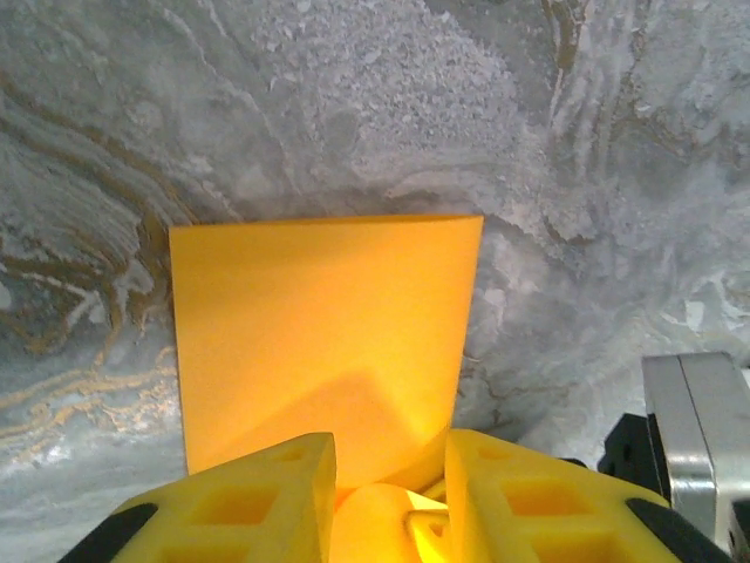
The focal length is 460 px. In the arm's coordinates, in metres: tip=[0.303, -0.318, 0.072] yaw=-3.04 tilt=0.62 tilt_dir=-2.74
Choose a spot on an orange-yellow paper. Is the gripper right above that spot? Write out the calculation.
Orange-yellow paper: at (321, 325)
Spot straight below the gripper: (284, 361)
Gap right in the image: about 0.011 m
Gap up in the image: about 0.010 m
Image right, in the arm's axes = (cos(yaw), sin(yaw)) = (cos(-3.04), sin(-3.04)) = (-0.995, -0.101)
Image up, in the arm's axes = (-sin(yaw), cos(yaw)) = (0.101, -0.995)
Move = gap right * image right + gap up * image up = 0.011 * (-0.995, -0.101) + 0.010 * (0.101, -0.995) = (-0.010, -0.011) m
New position = tip + move = (0.303, -0.318) + (-0.010, -0.011) = (0.293, -0.329) m
Distance to move = sqrt((-0.010)^2 + (-0.011)^2) = 0.015 m
Lined up (within 0.02 m)? 0.015 < 0.02, so yes
